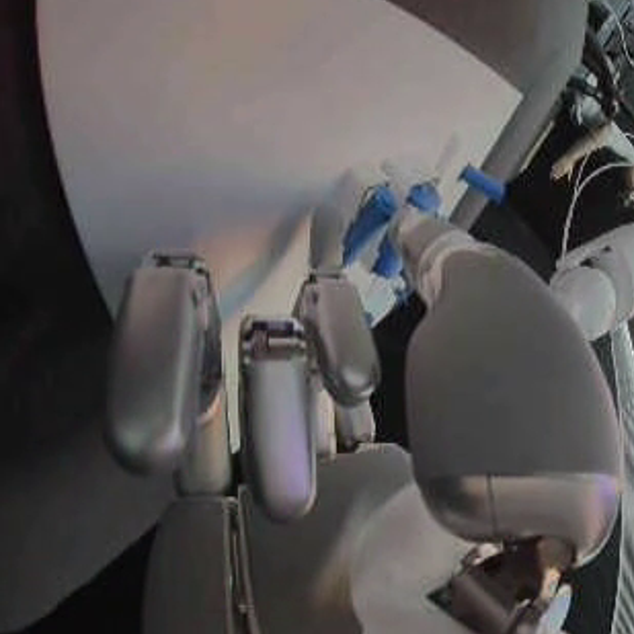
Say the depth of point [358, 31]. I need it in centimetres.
7.4
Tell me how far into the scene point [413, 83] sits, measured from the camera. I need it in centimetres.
10.8
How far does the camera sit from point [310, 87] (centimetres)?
8.2
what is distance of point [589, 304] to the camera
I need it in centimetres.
22.8
